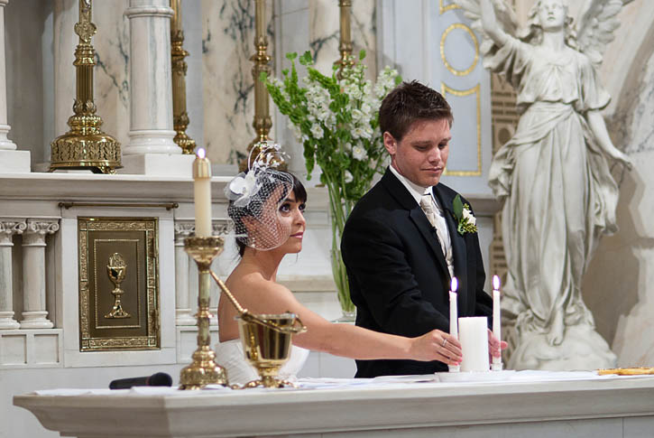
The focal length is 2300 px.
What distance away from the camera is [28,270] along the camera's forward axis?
10251 millimetres

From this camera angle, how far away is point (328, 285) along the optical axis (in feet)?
40.3

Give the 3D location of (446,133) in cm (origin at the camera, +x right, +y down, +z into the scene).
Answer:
(34, -25, 659)

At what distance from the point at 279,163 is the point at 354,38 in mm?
6832

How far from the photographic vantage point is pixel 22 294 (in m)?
10.4

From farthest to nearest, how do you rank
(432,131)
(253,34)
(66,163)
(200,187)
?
(253,34) → (66,163) → (432,131) → (200,187)

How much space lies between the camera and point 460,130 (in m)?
13.5

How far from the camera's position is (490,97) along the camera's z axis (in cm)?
1367

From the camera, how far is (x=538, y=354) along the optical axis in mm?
11830

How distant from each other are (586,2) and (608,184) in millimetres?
966

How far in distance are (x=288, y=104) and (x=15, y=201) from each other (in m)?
1.82

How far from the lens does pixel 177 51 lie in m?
12.3

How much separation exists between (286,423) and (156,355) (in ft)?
19.1

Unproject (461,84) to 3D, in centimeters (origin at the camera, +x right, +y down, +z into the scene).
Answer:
(79, -79, 1347)

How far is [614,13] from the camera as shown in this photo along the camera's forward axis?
1219 centimetres

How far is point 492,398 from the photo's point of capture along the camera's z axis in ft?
16.7

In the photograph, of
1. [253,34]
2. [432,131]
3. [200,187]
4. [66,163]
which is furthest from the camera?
[253,34]

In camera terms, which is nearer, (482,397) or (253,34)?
(482,397)

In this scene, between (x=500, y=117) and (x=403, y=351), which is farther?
(x=500, y=117)

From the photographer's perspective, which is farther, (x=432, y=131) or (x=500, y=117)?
(x=500, y=117)

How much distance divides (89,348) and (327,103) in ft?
6.46

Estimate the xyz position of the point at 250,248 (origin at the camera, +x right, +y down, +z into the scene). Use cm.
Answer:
(-20, 8, 603)

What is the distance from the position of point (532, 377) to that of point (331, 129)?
5.85 meters
